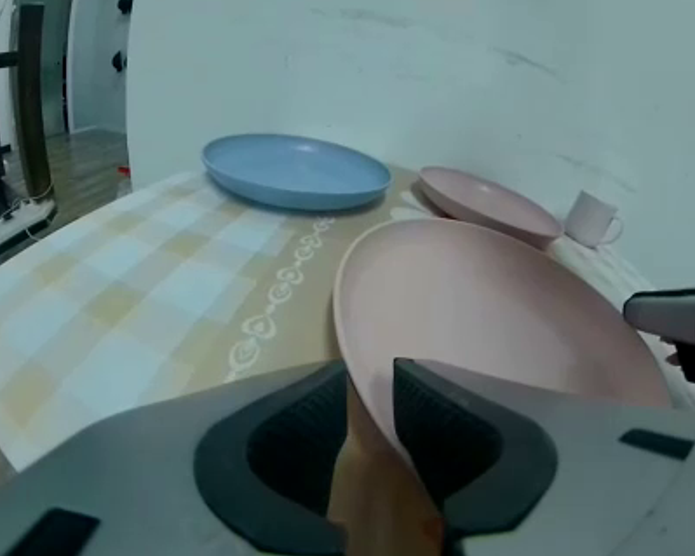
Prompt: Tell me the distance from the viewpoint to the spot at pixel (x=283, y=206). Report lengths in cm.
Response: 24.6 cm

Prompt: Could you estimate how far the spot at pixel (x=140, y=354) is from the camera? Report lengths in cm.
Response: 11.7 cm

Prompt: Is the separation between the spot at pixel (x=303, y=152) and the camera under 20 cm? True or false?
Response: False

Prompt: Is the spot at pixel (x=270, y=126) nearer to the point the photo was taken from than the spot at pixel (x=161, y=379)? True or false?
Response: False

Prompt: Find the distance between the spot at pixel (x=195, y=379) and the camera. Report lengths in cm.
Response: 11.7 cm

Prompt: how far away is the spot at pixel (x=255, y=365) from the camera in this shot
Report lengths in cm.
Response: 13.1 cm

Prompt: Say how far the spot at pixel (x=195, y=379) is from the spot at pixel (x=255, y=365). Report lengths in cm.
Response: 3.0 cm

